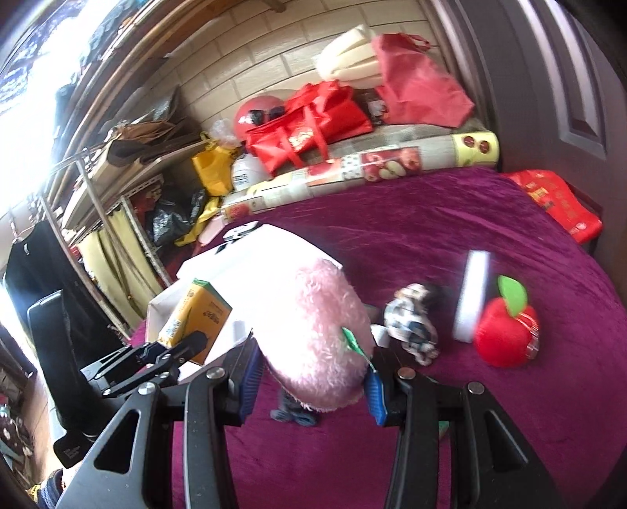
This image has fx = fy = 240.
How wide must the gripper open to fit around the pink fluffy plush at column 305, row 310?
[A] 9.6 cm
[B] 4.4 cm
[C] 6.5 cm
[B]

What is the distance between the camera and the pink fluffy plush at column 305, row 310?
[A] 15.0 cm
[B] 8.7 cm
[B]

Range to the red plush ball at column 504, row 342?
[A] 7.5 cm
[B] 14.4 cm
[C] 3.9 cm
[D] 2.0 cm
[B]

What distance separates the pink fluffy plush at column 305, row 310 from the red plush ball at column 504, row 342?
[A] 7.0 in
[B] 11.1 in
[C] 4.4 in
[A]

